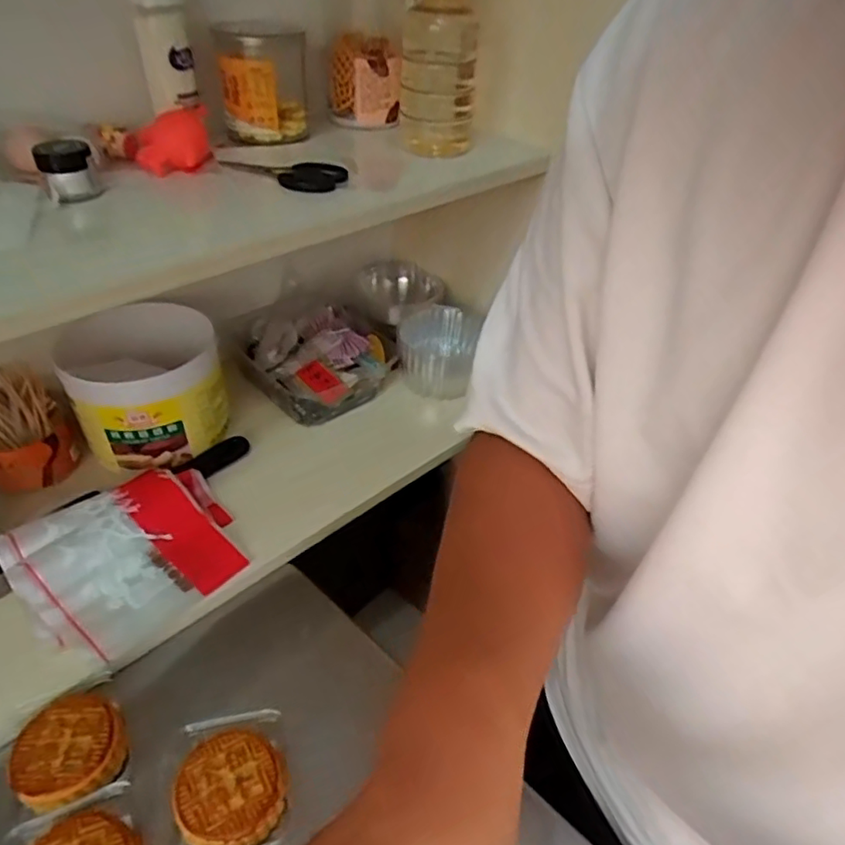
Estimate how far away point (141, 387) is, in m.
0.538
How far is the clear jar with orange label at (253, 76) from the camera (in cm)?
56.9
